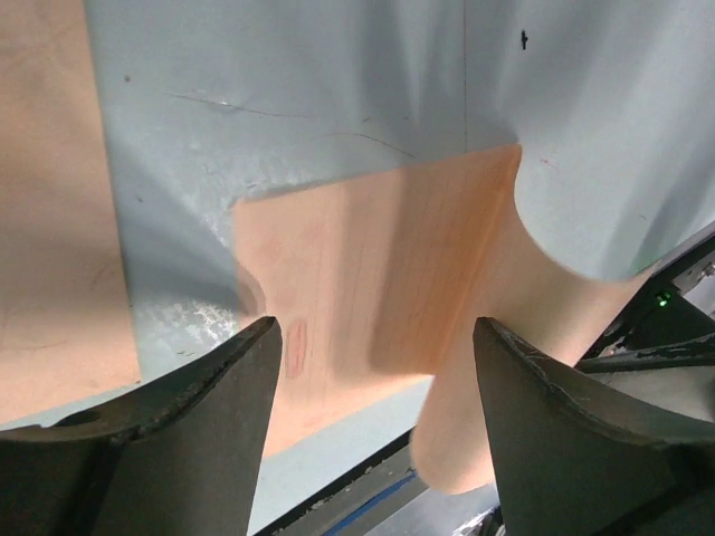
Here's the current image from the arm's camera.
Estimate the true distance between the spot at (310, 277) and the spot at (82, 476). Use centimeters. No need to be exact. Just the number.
11
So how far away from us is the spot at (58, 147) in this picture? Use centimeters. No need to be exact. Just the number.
9
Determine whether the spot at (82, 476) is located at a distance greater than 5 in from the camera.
No.
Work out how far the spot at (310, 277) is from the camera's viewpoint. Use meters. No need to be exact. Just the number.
0.16
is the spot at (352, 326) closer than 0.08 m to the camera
No.
